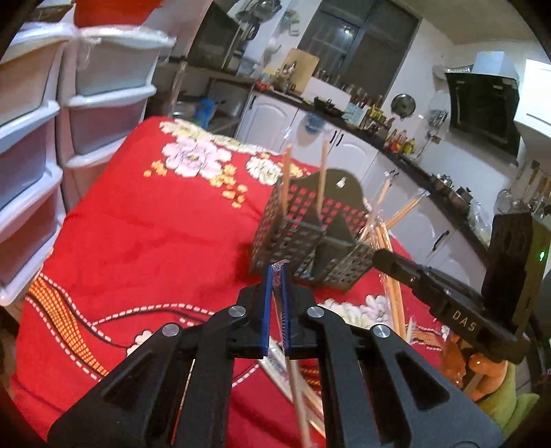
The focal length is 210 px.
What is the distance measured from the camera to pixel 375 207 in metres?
0.313

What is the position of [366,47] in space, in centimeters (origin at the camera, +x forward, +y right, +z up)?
(166.6, 105.7, 198.3)

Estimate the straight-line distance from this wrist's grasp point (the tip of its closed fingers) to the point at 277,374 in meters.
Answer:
0.142

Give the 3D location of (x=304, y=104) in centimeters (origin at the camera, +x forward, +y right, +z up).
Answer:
(160.6, 25.6, 98.0)

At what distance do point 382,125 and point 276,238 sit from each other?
2355 mm

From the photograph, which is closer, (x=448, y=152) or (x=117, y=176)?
(x=117, y=176)

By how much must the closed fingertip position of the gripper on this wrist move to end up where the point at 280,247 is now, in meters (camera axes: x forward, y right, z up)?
(0.130, 0.007, 0.001)

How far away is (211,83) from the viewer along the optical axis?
4.923 feet

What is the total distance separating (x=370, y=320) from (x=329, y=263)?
0.440 feet

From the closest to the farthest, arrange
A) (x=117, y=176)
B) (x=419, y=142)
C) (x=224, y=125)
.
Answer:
(x=117, y=176)
(x=224, y=125)
(x=419, y=142)

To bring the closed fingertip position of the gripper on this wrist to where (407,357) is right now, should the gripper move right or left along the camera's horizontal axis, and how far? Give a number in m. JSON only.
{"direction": "right", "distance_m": 0.044}

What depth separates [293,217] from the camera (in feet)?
1.040

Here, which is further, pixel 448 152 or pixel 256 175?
pixel 448 152

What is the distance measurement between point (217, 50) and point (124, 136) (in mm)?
585

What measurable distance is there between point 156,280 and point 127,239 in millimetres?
74

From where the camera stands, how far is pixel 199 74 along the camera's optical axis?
694 millimetres

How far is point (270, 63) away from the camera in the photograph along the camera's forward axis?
1.811 meters

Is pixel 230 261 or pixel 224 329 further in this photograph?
pixel 230 261

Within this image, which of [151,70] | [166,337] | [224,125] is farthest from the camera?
[224,125]

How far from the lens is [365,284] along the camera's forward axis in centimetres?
36.3

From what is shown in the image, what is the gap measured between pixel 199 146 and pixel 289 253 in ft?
1.219

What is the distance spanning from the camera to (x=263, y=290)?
0.307ft

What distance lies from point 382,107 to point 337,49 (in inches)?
34.17

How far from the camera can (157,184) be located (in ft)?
1.124

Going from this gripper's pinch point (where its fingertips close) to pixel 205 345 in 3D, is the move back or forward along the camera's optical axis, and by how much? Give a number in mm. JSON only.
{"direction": "back", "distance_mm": 72}

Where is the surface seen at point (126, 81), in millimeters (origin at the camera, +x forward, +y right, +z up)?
(383, -410, 383)

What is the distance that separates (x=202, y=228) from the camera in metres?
0.309
